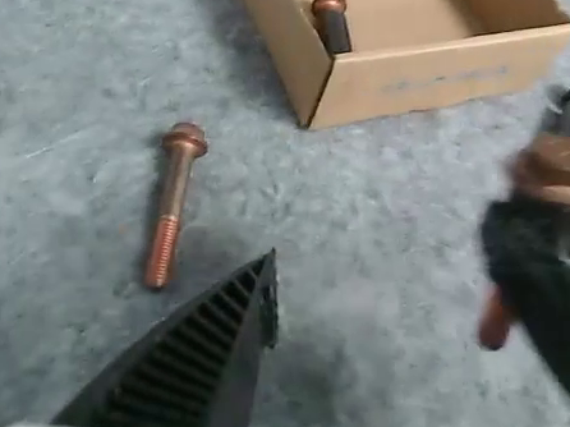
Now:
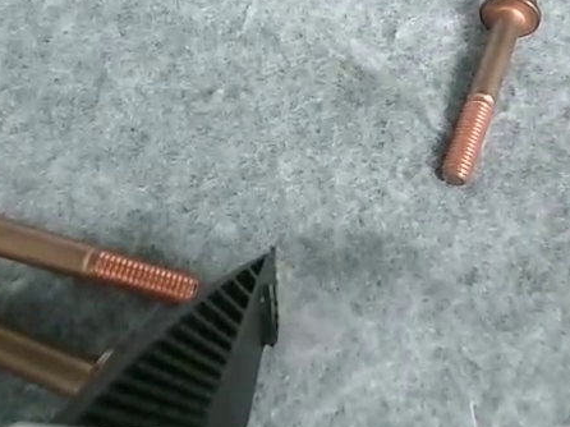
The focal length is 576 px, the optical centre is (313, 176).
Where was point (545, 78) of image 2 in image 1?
[223, 185]
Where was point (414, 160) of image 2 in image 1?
[122, 279]
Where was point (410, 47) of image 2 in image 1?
[109, 186]
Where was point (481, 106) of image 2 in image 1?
[167, 225]
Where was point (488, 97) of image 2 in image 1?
[172, 217]
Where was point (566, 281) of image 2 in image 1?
hidden
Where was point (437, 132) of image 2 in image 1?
[140, 251]
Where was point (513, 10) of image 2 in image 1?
[184, 143]
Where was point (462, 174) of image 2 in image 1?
[158, 283]
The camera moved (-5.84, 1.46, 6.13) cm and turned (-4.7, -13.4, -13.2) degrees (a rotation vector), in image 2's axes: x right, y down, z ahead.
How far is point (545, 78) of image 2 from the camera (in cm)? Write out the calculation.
In image 1: (223, 185)
Lens distortion: small
Without the rotation = (223, 185) rotated by (4.7, 13.4, 13.2) degrees = (363, 133)
Shift in x = 363 − 545 = -182 px
Pixels from centre = 363 − 313 = 50 px
Depth = (focal length × move right − pixels from centre × move ahead) / shift = (576 × (-5.84) − 50 × 6.13) / (-182) = (-3363.84 − 306.5) / (-182) = -3670.34 / (-182) = 20.2 cm
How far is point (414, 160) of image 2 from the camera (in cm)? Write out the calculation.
In image 1: (122, 279)
Lens distortion: small
Without the rotation = (122, 279) rotated by (4.7, 13.4, 13.2) degrees = (251, 199)
Shift in x = 251 − 414 = -163 px
Pixels from centre = 251 − 313 = -62 px
Depth = (focal length × move right − pixels from centre × move ahead) / shift = (576 × (-5.84) − (-62) × 6.13) / (-163) = (-3363.84 − (-380.06)) / (-163) = -2983.78 / (-163) = 18.3 cm
